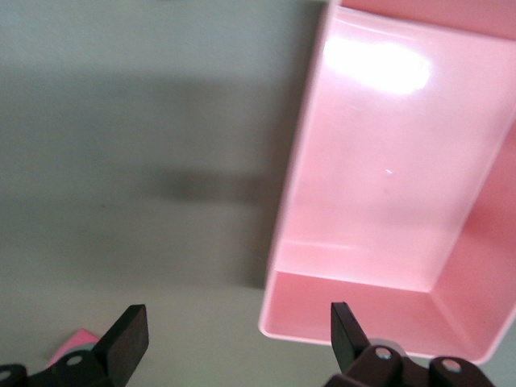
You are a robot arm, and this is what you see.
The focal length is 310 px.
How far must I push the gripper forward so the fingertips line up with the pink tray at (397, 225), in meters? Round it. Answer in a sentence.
To be level with the pink tray at (397, 225), the gripper must still advance 0.21 m.

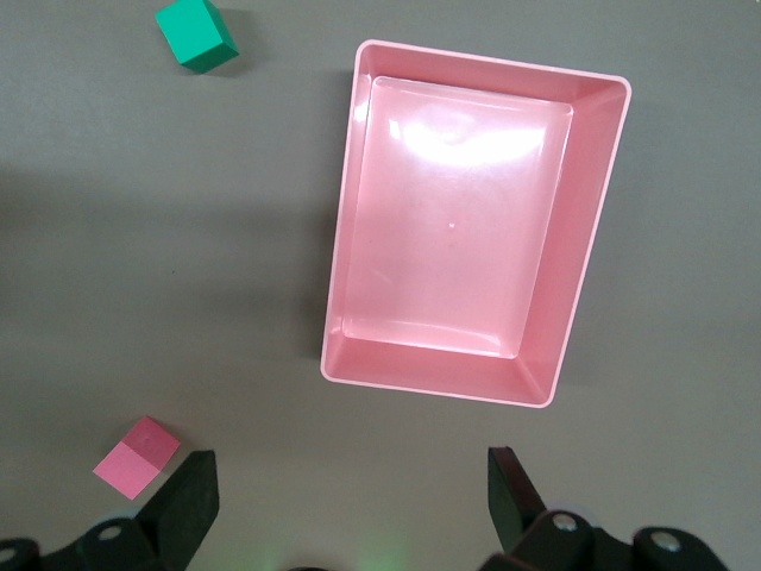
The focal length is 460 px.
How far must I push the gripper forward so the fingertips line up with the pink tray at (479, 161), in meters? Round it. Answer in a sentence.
To be level with the pink tray at (479, 161), the gripper must still advance 0.36 m.

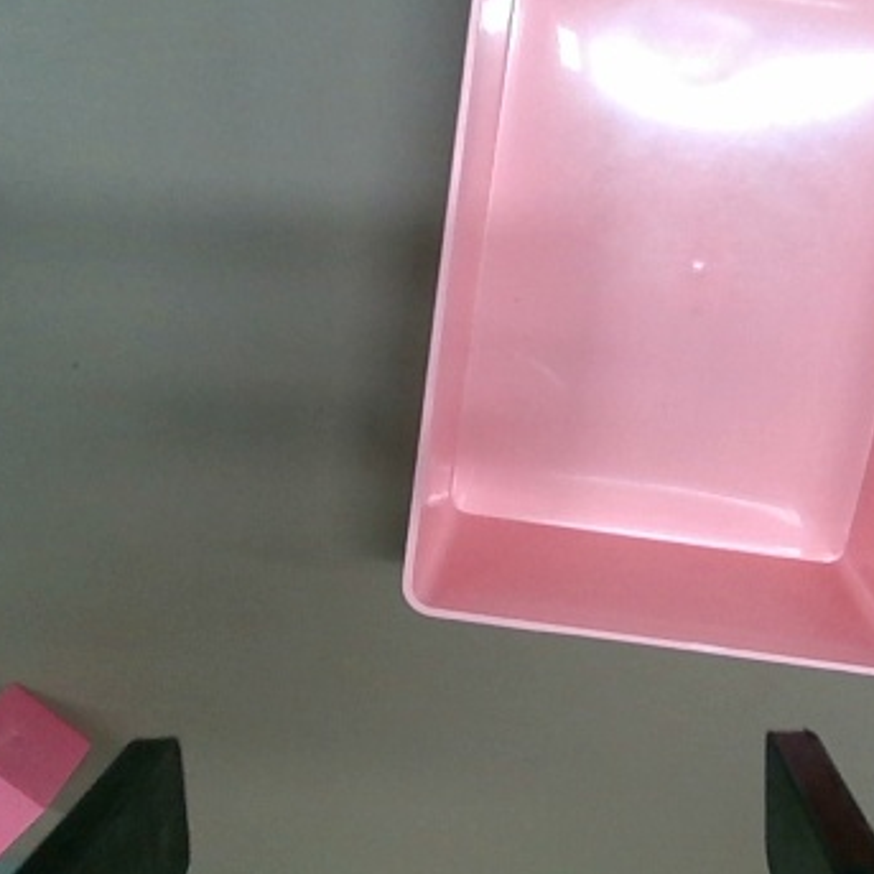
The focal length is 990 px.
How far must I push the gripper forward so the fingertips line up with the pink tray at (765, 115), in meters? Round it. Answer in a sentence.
To be level with the pink tray at (765, 115), the gripper must still advance 0.33 m.

